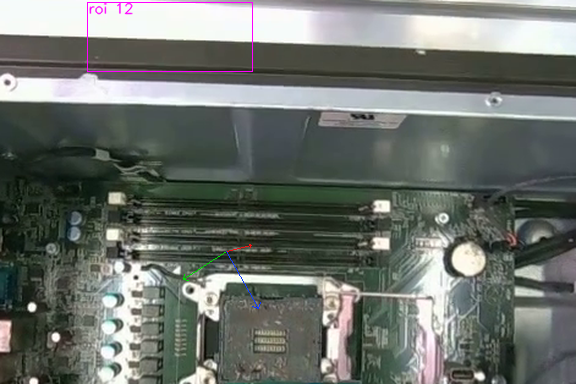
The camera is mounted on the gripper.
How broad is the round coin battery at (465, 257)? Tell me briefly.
It's about 2.3 centimeters across.
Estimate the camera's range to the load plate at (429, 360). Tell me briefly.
28.2 centimeters.
